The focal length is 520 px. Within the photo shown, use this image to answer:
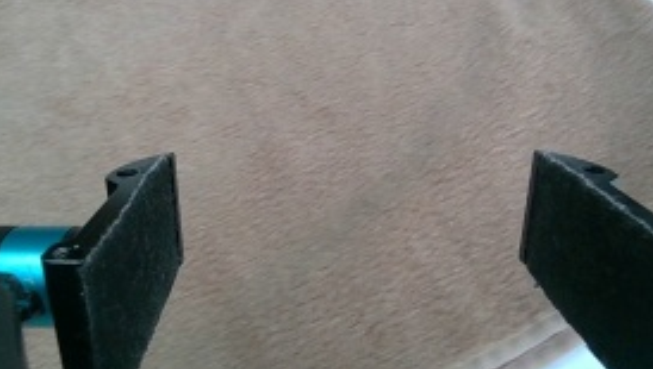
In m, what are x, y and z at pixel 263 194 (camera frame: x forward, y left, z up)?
(0.208, 0.026, -0.004)

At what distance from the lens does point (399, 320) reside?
0.180 metres

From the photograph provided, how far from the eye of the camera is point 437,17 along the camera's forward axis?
10.35 inches

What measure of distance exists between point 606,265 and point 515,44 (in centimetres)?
19.2

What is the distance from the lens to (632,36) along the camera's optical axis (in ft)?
0.792

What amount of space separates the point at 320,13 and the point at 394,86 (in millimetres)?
63

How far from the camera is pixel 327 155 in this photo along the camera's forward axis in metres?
0.218

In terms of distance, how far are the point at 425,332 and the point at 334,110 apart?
103 millimetres

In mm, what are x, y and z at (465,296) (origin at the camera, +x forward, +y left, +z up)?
(184, -48, -39)

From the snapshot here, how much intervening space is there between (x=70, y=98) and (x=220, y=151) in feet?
0.270

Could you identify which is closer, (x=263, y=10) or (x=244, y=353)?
(x=244, y=353)

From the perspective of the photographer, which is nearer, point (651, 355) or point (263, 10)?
point (651, 355)

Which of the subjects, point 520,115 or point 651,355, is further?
point 520,115

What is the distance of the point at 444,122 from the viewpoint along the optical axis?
0.226 m

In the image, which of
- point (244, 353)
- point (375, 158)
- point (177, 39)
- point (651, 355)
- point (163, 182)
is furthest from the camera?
point (177, 39)

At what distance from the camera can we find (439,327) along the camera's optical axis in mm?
178

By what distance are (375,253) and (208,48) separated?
0.135 meters

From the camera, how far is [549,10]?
0.859ft

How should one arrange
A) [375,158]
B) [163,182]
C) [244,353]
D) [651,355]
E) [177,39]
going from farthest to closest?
[177,39], [375,158], [244,353], [163,182], [651,355]

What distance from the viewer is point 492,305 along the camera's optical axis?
182 millimetres

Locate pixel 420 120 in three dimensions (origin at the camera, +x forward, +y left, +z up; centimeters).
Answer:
(22.8, -4.1, 2.8)

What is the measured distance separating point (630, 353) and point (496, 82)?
0.586ft

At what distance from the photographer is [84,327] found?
2.70 inches
